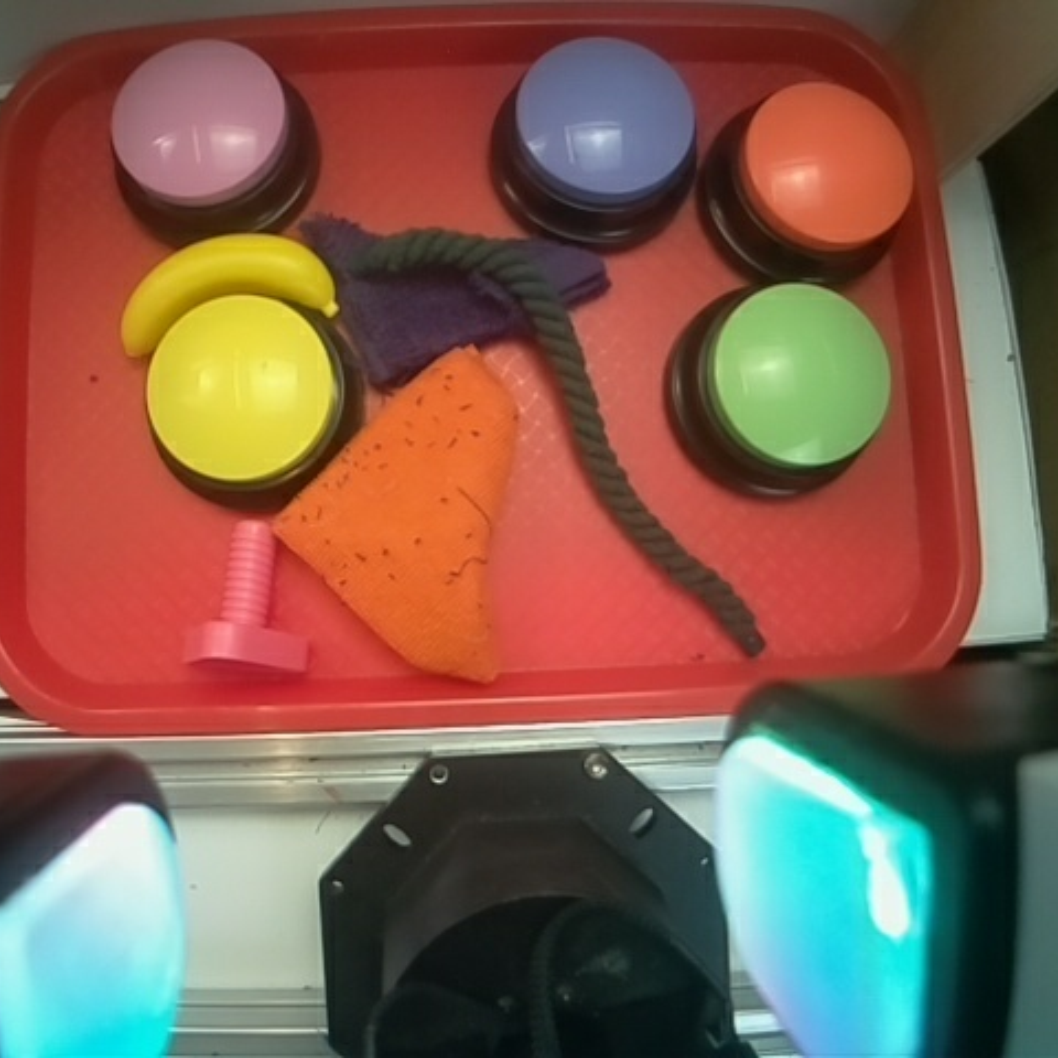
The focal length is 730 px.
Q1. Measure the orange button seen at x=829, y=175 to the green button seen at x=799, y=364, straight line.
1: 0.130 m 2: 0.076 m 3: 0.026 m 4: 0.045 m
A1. 2

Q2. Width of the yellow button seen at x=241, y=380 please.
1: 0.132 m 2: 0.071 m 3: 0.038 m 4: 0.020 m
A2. 2

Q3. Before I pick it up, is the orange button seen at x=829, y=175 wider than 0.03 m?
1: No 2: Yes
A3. 2

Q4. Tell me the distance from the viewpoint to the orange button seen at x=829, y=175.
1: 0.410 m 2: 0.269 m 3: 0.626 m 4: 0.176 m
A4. 2

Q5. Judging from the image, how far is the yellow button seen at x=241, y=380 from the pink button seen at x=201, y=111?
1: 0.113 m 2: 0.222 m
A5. 1

